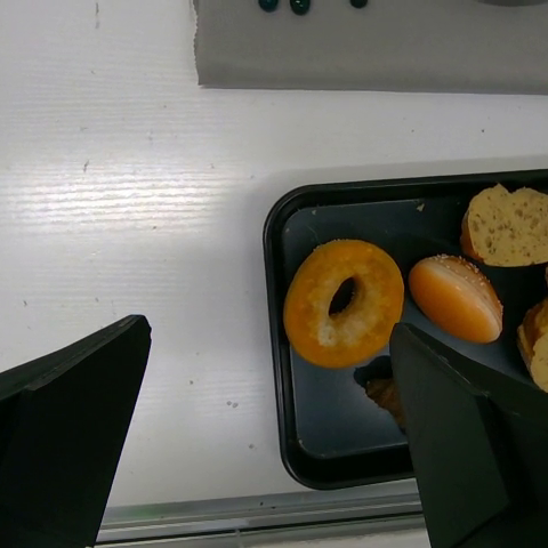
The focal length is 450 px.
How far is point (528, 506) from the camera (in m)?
0.071
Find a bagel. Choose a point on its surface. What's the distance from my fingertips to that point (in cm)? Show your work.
Where the fingertips would meet: at (267, 328), depth ≈ 14.9 cm
Bagel: at (335, 341), depth ≈ 32.5 cm
Ahead = object depth − fingertip depth = 32.5 − 14.9 = 17.6 cm
Right of the fingertips ≈ 4.2 cm
Down from the fingertips ≈ 2.9 cm
Straight-line distance = √(ahead² + right² + down²) = √(17.6² + 4.2² + 2.9²) = 18.3 cm
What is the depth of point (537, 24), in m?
0.333
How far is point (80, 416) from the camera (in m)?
0.097
